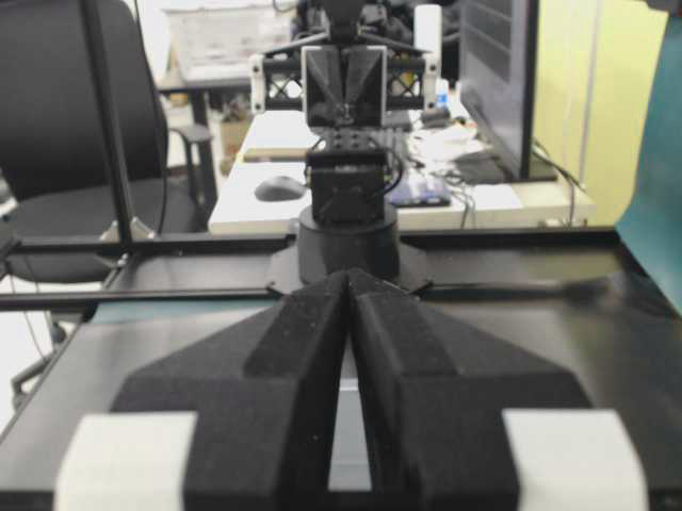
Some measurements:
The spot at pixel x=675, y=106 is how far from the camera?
0.734m.

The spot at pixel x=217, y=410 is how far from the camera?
0.080m.

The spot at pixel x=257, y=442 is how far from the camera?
0.078m.

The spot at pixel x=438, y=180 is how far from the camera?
1.226m.

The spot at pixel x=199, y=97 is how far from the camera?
2.068m.

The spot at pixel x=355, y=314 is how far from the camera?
0.139m.

